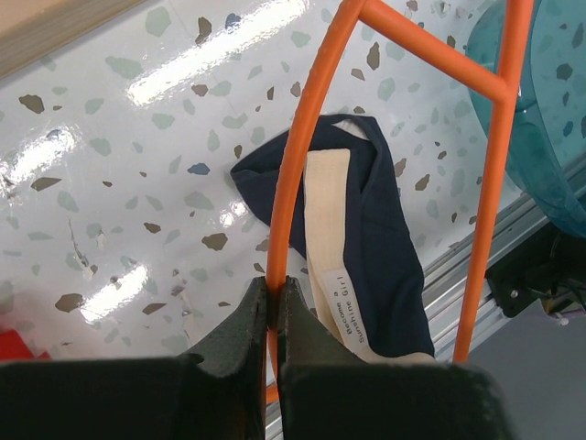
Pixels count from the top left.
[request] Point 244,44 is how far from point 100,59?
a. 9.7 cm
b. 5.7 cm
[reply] a
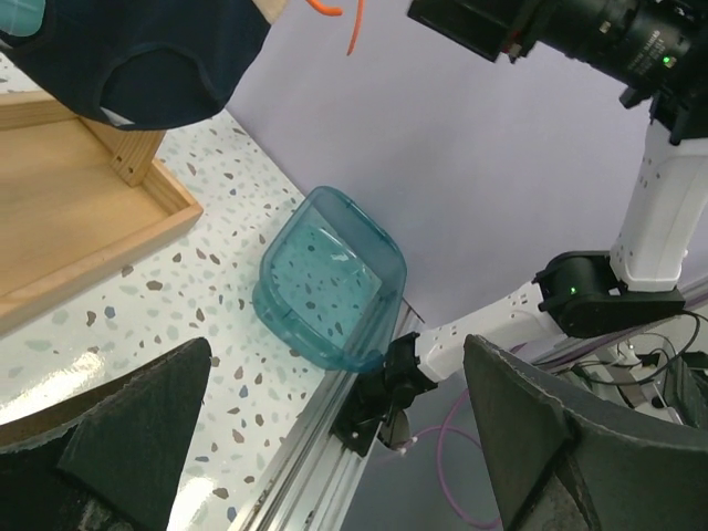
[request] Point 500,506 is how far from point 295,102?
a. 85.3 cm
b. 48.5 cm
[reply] a
